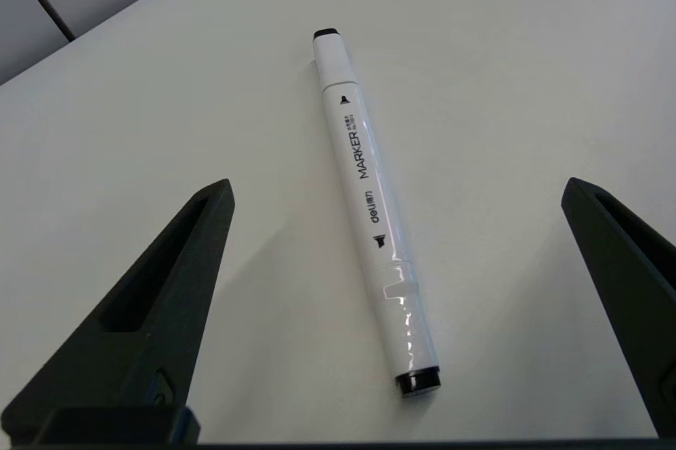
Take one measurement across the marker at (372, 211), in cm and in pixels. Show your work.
Physical size ≈ 1.6 cm
Edge pixels: (349, 218), (394, 205)
Size in pixels = √((394 − 349)² + (218 − 205)²) = 47 px
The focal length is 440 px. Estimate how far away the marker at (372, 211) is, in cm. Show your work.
Distance from the camera = focal length × physical size / size in pixels = 440 × 1.6 / 47 = 15.0 cm
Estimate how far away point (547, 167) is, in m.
0.167
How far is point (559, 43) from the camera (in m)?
0.201
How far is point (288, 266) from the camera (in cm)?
15.3
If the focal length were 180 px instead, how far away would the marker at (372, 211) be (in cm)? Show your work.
Distance from the camera = focal length × physical size / size in pixels = 180 × 1.6 / 47 = 6.1 cm
